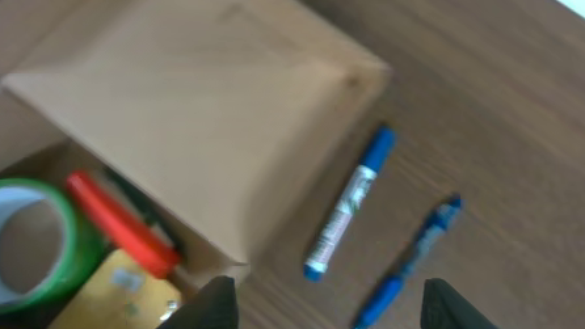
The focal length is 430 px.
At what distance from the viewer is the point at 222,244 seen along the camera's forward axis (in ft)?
0.848

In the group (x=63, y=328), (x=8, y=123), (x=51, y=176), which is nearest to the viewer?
(x=8, y=123)

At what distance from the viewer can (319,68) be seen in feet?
0.915

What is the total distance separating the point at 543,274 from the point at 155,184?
0.320 m

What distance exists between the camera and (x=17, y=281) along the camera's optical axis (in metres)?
0.352

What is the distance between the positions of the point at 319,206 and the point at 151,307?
149mm

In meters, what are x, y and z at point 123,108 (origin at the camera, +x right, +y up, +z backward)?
(-0.105, 0.036, -0.276)

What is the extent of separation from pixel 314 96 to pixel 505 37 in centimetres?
24.4

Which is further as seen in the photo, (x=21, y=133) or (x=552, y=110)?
(x=552, y=110)

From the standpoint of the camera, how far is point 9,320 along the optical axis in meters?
0.321

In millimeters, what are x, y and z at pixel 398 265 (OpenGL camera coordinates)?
(89, -84, -353)

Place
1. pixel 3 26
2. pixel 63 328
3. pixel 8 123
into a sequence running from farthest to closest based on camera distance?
1. pixel 63 328
2. pixel 8 123
3. pixel 3 26

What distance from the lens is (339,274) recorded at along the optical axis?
1.155ft

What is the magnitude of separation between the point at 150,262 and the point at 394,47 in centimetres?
27.9

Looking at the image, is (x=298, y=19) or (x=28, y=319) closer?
(x=298, y=19)

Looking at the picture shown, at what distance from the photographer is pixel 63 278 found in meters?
0.312

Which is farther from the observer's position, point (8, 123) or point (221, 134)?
point (8, 123)

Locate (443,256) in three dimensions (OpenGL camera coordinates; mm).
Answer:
(129, -77, -354)

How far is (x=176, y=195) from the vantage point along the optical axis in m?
0.265

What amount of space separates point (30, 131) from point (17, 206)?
70 millimetres

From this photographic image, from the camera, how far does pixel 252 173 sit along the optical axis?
266 mm

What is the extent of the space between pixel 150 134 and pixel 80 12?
0.097 meters

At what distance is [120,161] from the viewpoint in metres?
0.269
